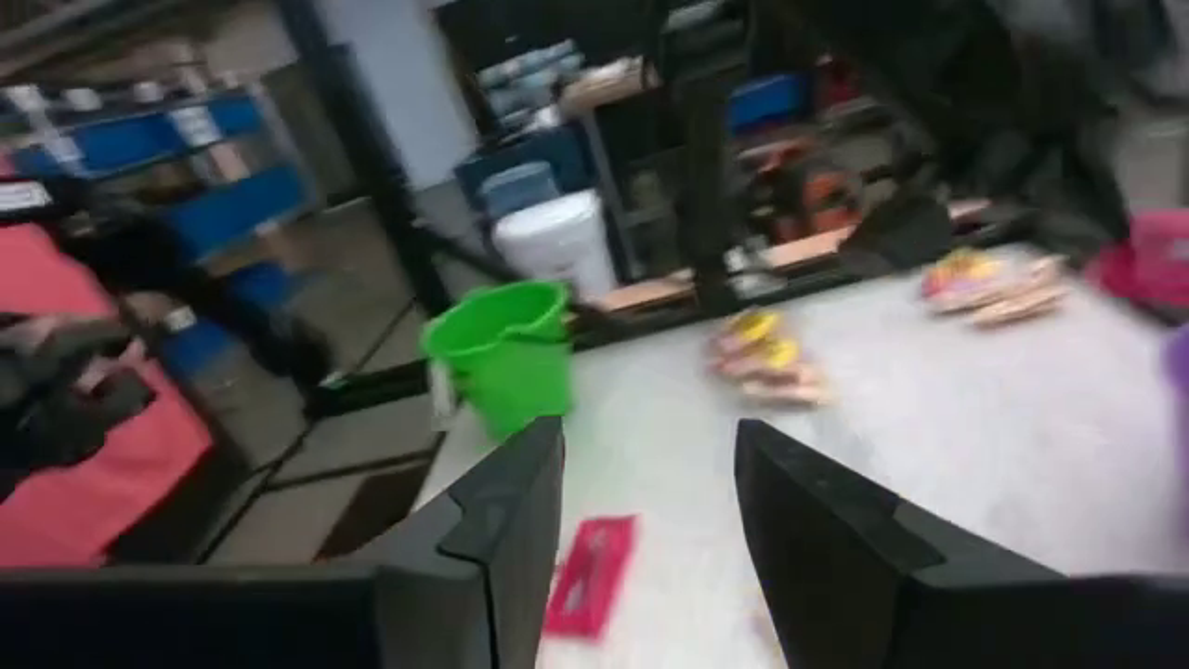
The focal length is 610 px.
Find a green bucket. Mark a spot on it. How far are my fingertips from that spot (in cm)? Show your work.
Where the fingertips would meet: at (656, 443), depth ≈ 10.9 cm
Green bucket: at (493, 359), depth ≈ 59.9 cm
Forward = object depth - fingertip depth = 59.9 - 10.9 = 49.0 cm
Right of the fingertips ≈ -11.4 cm
Down from the fingertips ≈ 0.1 cm
Total distance = sqrt(forward^2 + right^2 + down^2) = sqrt(49.0^2 + (-11.4)^2 + 0.1^2) = 50.3 cm
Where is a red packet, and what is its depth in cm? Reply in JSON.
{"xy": [580, 604], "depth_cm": 45.2}
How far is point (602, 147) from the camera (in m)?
2.859
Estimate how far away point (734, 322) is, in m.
0.733
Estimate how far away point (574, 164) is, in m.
2.801
